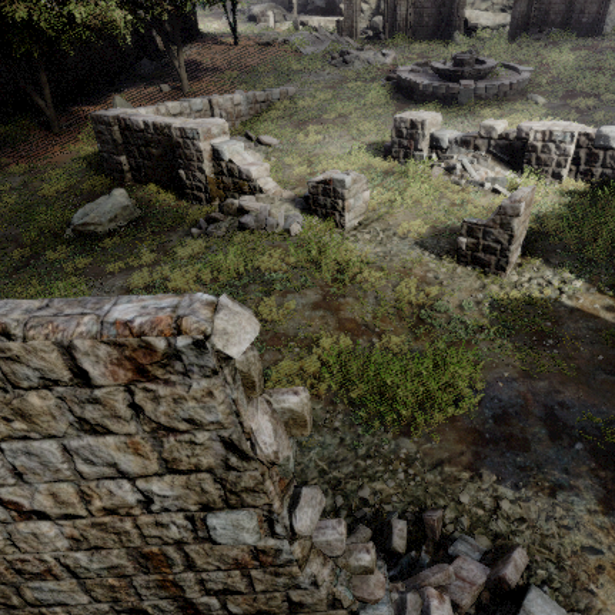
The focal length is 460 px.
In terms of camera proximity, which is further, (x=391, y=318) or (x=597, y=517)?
(x=391, y=318)

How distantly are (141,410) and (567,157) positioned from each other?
14.6 metres

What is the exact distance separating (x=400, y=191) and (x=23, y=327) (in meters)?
13.8

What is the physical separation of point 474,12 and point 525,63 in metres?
21.8

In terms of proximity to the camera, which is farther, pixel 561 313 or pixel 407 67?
pixel 407 67

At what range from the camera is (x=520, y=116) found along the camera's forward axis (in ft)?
60.5

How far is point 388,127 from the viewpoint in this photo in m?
20.0

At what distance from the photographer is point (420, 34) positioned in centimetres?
3336

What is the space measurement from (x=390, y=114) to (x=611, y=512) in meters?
19.0

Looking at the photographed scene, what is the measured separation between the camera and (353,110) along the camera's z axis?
71.6 ft

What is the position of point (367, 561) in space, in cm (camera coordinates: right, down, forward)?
(59, 249, 423)

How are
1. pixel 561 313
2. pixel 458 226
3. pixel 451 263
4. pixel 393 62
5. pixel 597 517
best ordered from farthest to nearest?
pixel 393 62, pixel 458 226, pixel 451 263, pixel 561 313, pixel 597 517

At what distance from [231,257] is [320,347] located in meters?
3.34

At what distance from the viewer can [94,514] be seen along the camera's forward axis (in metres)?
3.40

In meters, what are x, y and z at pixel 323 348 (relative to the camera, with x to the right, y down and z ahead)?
(0.35, 0.89, 9.34)

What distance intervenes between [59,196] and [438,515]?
17985 millimetres

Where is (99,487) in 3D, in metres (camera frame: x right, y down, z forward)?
(-1.46, 1.28, 3.24)

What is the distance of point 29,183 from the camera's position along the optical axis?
65.6 ft

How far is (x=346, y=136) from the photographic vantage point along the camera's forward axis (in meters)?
19.9

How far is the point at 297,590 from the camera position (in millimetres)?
3963

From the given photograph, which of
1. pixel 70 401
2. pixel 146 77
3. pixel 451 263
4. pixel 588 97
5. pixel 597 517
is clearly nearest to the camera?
pixel 70 401

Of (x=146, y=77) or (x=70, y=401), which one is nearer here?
(x=70, y=401)

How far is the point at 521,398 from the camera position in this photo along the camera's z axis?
26.5 ft
